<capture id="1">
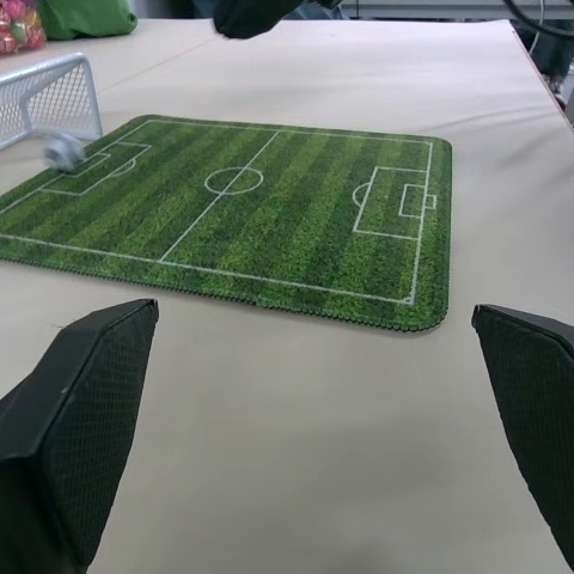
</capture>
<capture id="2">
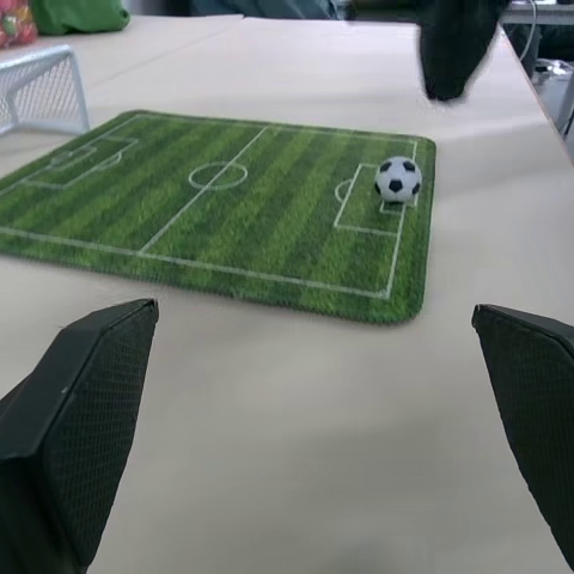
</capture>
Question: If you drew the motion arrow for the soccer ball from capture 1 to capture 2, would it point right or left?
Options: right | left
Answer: right

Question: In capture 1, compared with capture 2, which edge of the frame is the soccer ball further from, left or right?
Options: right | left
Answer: right

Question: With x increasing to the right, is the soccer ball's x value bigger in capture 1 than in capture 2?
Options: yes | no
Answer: no

